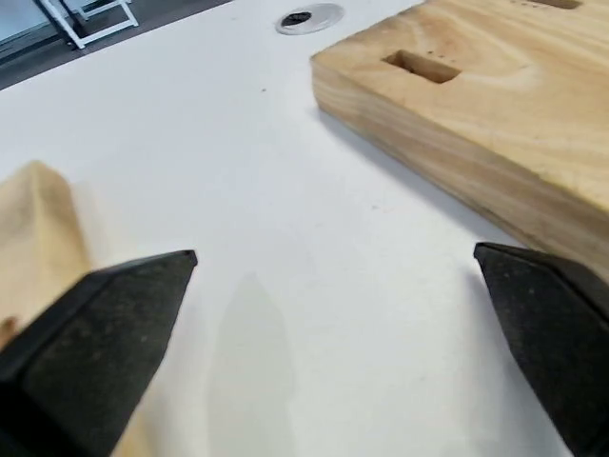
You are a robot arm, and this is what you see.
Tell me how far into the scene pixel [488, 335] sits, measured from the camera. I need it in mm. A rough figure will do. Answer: 97 millimetres
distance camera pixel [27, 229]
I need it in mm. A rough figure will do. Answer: 133 millimetres
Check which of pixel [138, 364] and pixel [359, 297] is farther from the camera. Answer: pixel [359, 297]
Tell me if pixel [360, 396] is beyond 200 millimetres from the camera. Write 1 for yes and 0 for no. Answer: 0
